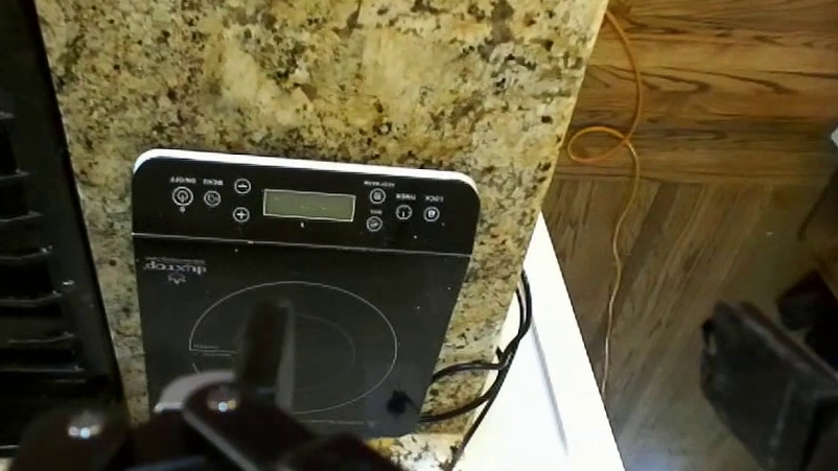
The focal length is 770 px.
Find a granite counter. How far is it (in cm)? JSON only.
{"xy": [315, 36], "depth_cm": 59.4}
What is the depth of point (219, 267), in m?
0.677
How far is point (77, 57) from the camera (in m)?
0.598
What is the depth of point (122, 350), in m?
0.838
